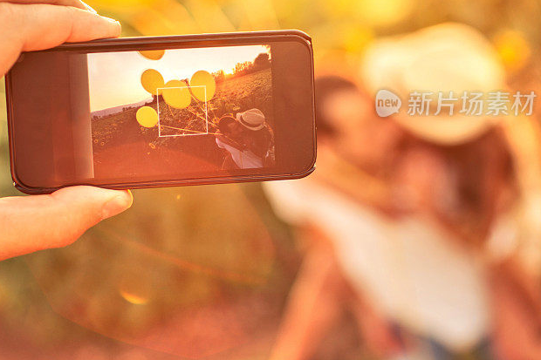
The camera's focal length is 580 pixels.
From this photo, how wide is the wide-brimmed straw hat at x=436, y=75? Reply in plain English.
Something like 0.30 m.
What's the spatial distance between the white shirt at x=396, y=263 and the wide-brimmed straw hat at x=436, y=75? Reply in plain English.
Best guess: 0.46 m.
